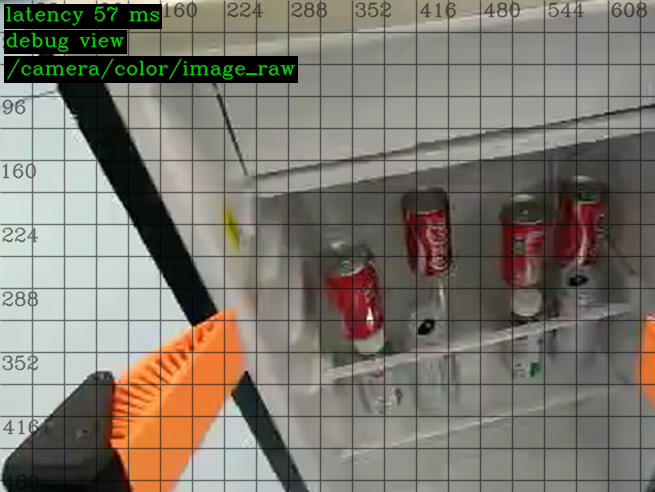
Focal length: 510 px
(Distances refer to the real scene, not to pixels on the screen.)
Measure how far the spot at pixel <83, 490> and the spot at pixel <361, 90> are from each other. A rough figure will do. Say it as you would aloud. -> Twenty-eight centimetres.
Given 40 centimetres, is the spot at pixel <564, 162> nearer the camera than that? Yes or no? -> No.
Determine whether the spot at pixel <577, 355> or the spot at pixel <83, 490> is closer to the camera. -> The spot at pixel <83, 490>.
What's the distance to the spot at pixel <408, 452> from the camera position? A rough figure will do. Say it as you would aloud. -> Eighty centimetres.
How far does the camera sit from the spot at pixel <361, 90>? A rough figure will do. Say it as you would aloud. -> Thirty-five centimetres.
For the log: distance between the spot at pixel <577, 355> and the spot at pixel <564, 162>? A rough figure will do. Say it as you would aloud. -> Twenty-seven centimetres.
